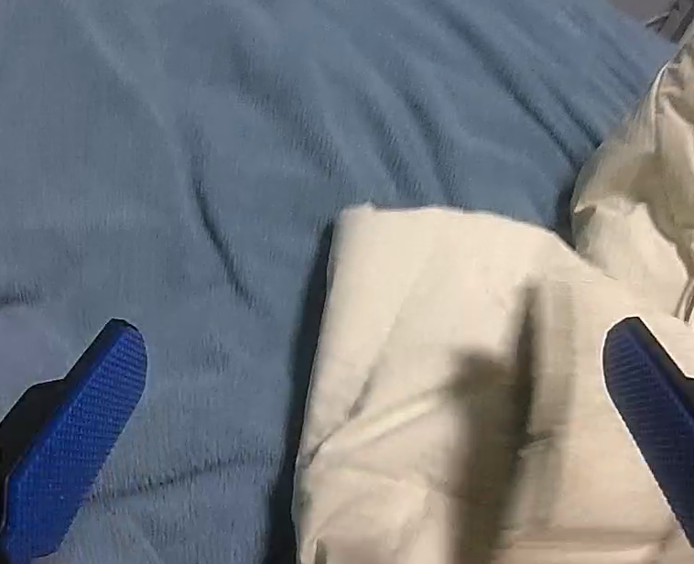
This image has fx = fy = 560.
**Point <158, 544> from point <185, 361>, distance in centimetres? A rough figure will do.**
About 8 centimetres.

**Tell me the distance from the viewpoint to point <647, 507>. In centimetres, please. A rough figure will do.**
14 centimetres, roughly.

**Given point <447, 211> and point <185, 361>, return the one farther from the camera.**
It's point <447, 211>.

**Along the viewing direction, how far away is point <210, 434> in centimetres? A rough figure will do.**
It's 21 centimetres away.

**In three-dimensional space, how far apart are point <59, 487> and point <447, 211> in centimetres? A rough figure will do.**
I get 27 centimetres.

